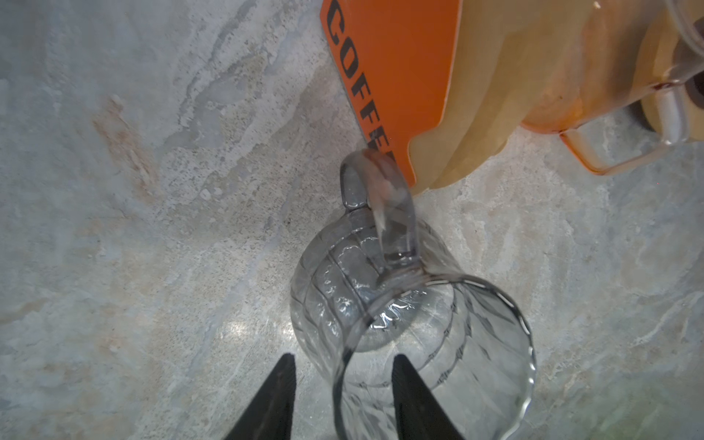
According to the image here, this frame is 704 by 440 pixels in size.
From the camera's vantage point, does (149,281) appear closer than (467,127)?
No

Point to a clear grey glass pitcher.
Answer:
(380, 304)

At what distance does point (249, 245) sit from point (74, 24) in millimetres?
145

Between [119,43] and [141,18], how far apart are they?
0.058 feet

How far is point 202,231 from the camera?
15.7 cm

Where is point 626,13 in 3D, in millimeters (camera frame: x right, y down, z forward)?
(215, -152, 190)

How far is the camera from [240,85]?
0.496ft

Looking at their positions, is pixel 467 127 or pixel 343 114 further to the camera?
pixel 343 114

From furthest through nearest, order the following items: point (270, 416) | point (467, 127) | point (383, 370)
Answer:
point (383, 370) > point (467, 127) > point (270, 416)

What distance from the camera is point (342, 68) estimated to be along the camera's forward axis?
15.0cm

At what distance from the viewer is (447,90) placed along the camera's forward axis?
8.0cm

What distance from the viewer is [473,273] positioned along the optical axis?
0.635 ft

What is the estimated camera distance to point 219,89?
14.9cm

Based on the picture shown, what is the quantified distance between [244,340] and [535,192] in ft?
0.794

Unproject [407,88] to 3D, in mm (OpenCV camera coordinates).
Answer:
(25, -51, 99)

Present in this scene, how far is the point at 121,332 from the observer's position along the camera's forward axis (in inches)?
6.11

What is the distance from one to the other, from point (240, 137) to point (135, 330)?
0.133m

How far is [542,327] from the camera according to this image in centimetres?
21.2
